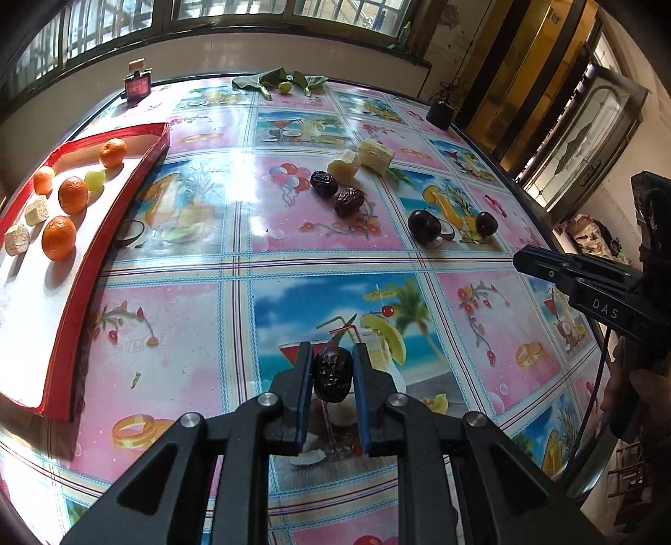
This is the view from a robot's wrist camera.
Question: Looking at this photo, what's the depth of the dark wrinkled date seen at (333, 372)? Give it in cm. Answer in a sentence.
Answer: The distance between the lens and the dark wrinkled date seen at (333, 372) is 10.9 centimetres.

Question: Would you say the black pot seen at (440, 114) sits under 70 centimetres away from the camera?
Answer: Yes

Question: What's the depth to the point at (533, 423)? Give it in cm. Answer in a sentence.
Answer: The depth at the point at (533, 423) is 13.7 centimetres.

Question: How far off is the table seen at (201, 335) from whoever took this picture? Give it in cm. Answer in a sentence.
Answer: The camera is separated from the table seen at (201, 335) by 13.5 centimetres.

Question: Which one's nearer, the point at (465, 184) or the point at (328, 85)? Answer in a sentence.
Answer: Weighing the point at (465, 184) against the point at (328, 85) for camera distance, the nearer is the point at (465, 184).

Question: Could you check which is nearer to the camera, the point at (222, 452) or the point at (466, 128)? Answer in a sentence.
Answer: Between the point at (222, 452) and the point at (466, 128), the lens is nearest to the point at (222, 452).

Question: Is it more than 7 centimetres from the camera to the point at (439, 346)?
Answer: Yes

